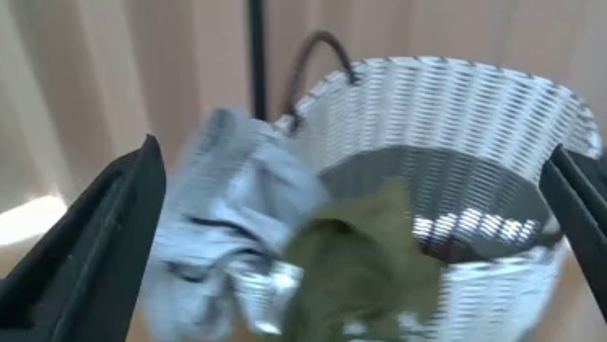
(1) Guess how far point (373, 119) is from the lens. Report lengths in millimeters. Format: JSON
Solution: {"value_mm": 743}
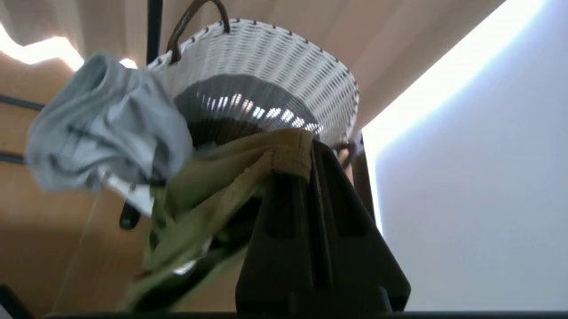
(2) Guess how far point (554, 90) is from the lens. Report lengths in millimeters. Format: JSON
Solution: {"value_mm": 576}
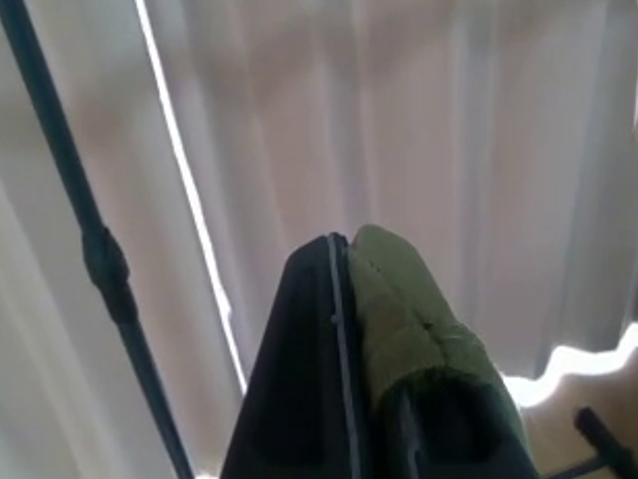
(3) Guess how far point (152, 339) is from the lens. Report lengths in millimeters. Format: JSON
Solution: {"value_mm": 1032}
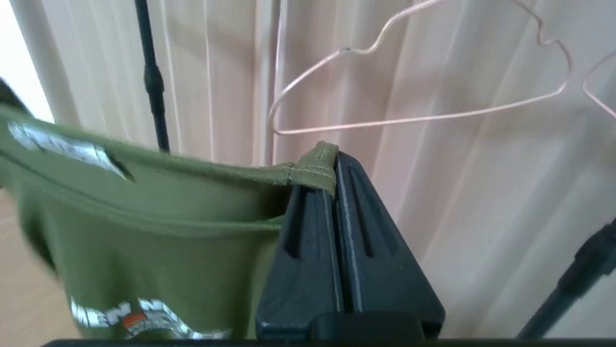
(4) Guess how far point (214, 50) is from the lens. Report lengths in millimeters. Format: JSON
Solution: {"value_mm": 791}
